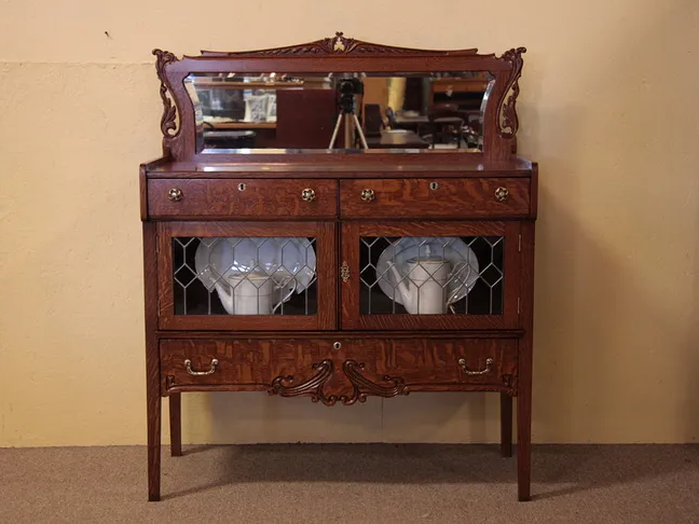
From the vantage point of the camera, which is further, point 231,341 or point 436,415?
point 436,415

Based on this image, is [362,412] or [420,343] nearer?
[420,343]

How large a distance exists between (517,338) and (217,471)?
41.8 inches

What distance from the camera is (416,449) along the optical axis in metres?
3.22

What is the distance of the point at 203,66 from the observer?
2.96 metres

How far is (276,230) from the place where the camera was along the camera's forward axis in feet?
8.70

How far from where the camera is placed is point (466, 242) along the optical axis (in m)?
2.69

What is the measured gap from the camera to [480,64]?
9.76 feet

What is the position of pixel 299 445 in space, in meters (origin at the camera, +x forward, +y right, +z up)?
(3.25, -0.17, -0.63)

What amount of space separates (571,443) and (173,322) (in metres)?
1.47

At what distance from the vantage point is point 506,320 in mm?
2703

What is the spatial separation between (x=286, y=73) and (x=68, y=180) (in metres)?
0.81

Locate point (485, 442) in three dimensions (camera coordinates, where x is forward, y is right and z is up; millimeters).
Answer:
(3276, 471, -624)

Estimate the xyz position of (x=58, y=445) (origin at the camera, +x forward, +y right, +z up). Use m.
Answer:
(3.24, -1.00, -0.63)

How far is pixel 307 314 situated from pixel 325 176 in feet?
1.31

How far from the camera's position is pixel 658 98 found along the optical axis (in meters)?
3.12

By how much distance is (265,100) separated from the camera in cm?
299

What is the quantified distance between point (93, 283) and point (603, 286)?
5.65 feet

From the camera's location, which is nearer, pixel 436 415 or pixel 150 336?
pixel 150 336

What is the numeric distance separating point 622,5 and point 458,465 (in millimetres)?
1585

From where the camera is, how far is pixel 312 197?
2620 millimetres
